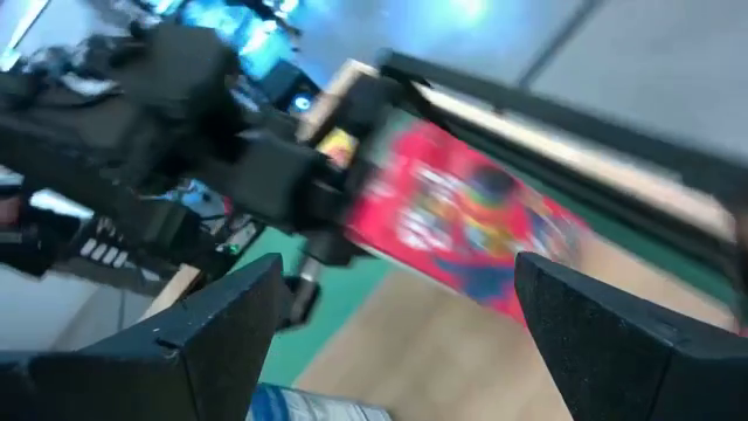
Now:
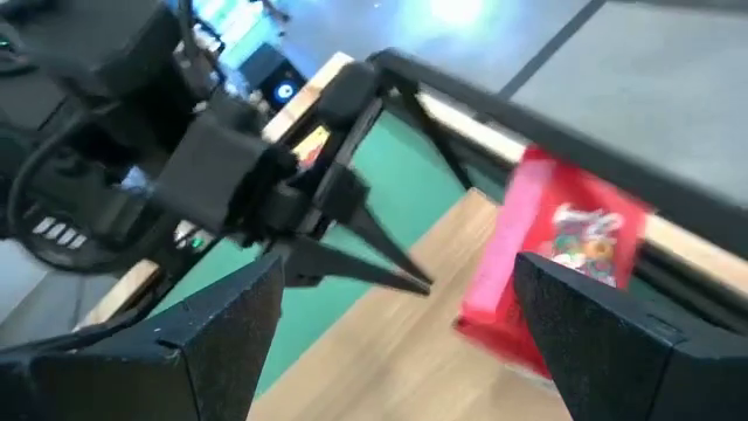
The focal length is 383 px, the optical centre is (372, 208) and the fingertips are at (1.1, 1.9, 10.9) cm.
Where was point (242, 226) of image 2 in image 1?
[290, 219]
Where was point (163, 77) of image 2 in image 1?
[221, 100]
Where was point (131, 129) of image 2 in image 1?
[195, 144]
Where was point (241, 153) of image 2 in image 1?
[294, 159]
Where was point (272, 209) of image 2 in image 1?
[315, 203]
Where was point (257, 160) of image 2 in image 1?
[306, 164]
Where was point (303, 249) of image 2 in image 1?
[339, 235]
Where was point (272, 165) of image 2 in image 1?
[312, 166]
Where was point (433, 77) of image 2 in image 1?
[443, 76]
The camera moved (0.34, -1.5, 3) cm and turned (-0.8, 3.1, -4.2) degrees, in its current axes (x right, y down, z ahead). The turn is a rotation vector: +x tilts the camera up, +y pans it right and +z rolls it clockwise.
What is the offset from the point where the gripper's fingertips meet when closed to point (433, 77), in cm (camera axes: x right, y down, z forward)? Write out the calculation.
Same point in image 1: (443, 76)
Lens distortion: small
Corrected for the turn = (443, 76) rotated by (0.8, -3.1, 4.2) degrees = (432, 76)
Disparity in x = 432 − 433 = -1 px, too small to triangulate
Depth by eye ≈ 18.3 cm
Right of the camera = (x − centre x) × depth ÷ focal length = (433 − 372) × 18.3 ÷ 383 = 2.9 cm
Down from the camera = (y − centre y) × depth ÷ focal length = (77 − 208) × 18.3 ÷ 383 = -6.3 cm
Offset = (right, down, depth) − fingertips = (2.9, -6.3, 18.3) − (1.1, 1.9, 10.9) = (1.8, -8.2, 7.4) cm
Between the fingers? no
